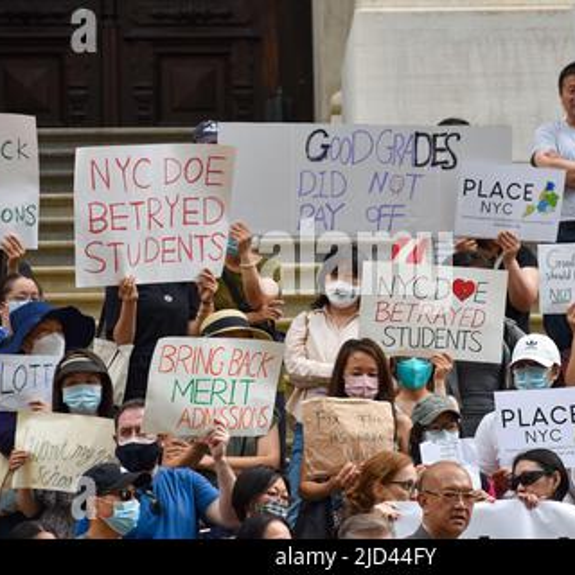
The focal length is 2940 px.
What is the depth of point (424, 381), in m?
13.242
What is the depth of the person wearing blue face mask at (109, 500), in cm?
1157.8
